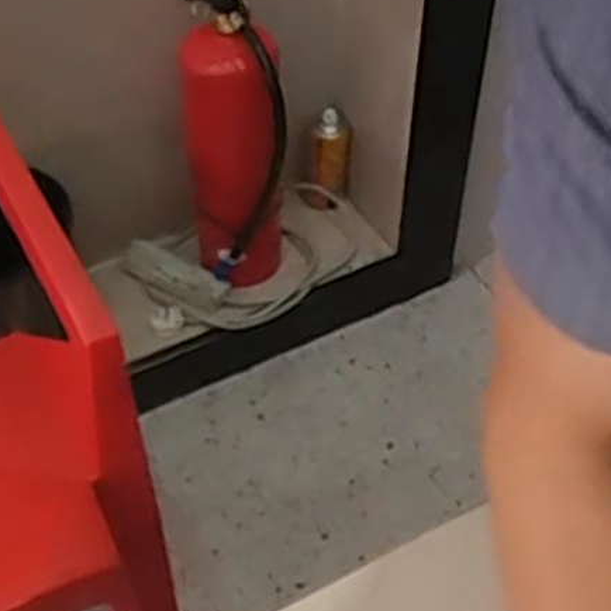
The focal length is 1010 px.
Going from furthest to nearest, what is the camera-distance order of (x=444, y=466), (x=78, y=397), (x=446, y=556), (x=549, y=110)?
(x=444, y=466)
(x=78, y=397)
(x=446, y=556)
(x=549, y=110)

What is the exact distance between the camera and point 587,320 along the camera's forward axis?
0.34m

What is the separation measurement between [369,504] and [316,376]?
0.25 metres

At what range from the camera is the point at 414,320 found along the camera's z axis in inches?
67.96

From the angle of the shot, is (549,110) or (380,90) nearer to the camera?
(549,110)

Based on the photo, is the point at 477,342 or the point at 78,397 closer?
the point at 78,397

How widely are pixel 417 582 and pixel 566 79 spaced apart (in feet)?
1.11

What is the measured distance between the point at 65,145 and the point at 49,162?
32 mm

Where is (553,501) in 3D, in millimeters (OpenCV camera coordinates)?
(98, 77, 397)

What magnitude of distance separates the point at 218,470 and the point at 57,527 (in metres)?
0.58

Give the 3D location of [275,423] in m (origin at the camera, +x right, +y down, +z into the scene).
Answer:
(-0.047, 0.182, 1.573)

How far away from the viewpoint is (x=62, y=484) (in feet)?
3.13

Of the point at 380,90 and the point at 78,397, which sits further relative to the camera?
the point at 380,90

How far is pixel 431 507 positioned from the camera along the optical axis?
4.788 ft

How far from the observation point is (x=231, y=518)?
56.56 inches

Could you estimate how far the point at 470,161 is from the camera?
1626mm

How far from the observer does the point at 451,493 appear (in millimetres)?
1469

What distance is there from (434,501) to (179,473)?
1.219ft

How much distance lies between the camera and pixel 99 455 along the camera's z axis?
96.1cm

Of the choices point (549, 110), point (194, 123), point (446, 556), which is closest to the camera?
point (549, 110)

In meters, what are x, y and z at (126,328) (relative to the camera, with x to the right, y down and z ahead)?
(-0.264, 0.034, 1.498)

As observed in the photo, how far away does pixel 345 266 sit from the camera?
162.5 cm

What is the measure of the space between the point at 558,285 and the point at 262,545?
1.13 meters
